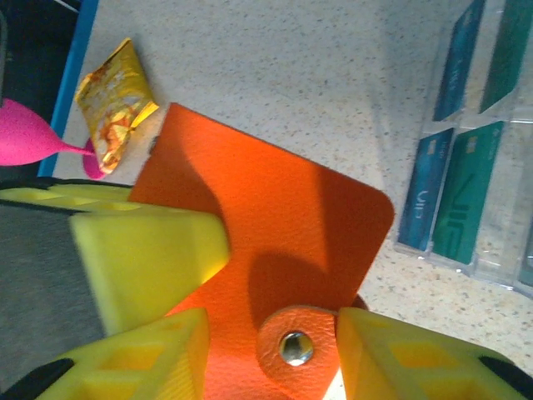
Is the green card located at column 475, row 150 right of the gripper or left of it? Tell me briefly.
Should be right.
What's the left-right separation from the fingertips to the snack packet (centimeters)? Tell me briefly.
Something like 20.7 centimetres to the left.
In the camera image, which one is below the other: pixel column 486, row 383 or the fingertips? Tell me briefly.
In the camera image, pixel column 486, row 383 is below the fingertips.
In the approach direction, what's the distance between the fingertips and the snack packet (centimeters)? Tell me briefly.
About 37.8 centimetres, forward only.
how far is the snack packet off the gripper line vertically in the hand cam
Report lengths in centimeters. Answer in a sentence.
That's 1.0 centimetres up, gripper frame.
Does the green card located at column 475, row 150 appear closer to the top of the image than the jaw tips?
Yes.
